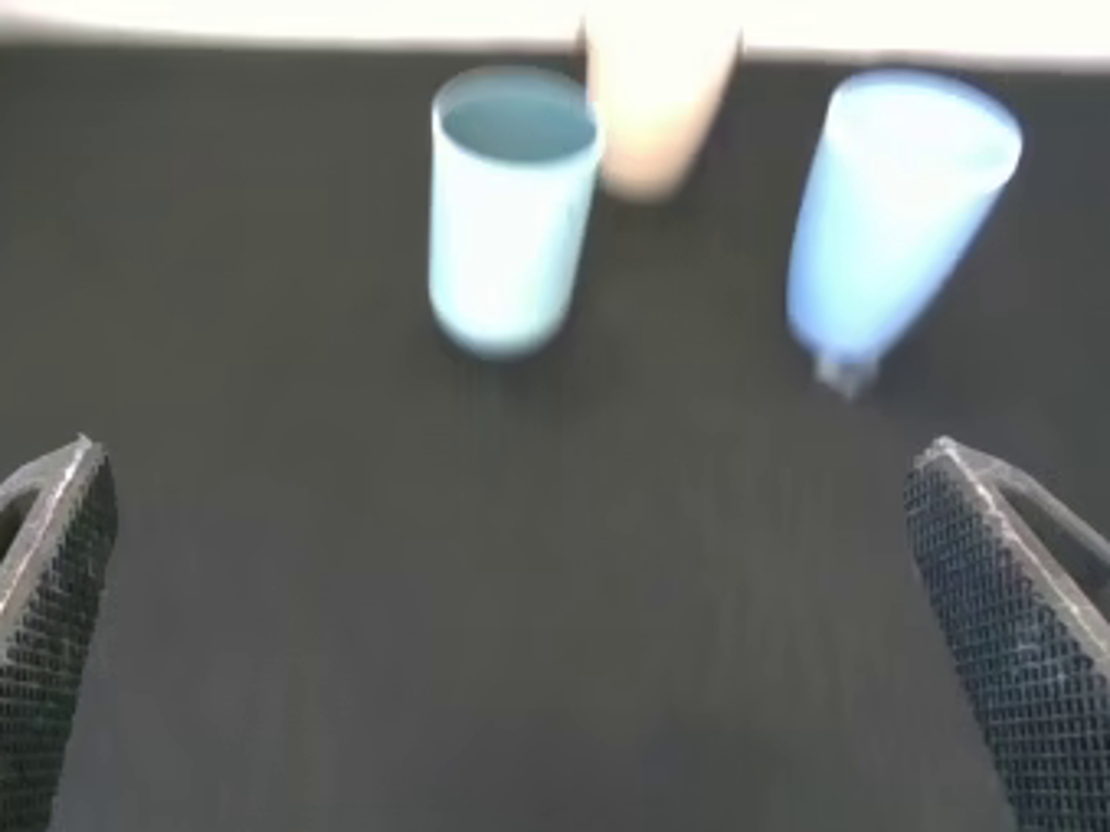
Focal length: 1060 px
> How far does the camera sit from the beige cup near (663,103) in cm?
About 53.2 centimeters
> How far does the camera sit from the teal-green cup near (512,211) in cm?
About 43.6 centimeters
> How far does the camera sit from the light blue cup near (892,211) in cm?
About 42.5 centimeters
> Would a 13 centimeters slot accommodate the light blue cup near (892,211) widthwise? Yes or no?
Yes
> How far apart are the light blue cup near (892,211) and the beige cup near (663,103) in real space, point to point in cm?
About 15.3 centimeters
